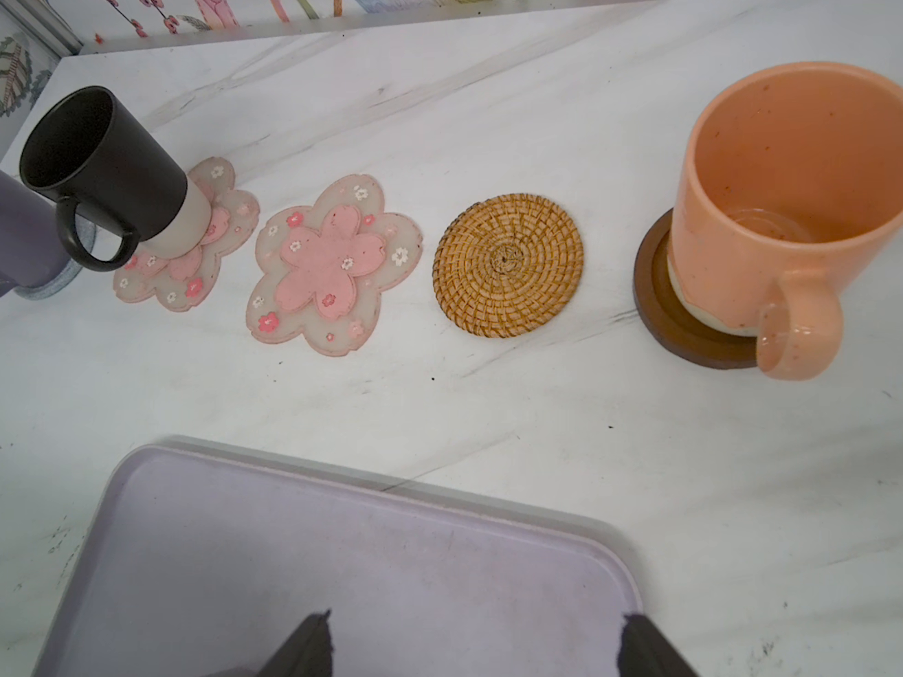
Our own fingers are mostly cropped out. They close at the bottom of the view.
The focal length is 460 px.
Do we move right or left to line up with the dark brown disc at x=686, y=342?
Right, I think.
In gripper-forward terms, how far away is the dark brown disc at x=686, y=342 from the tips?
Something like 190 mm.
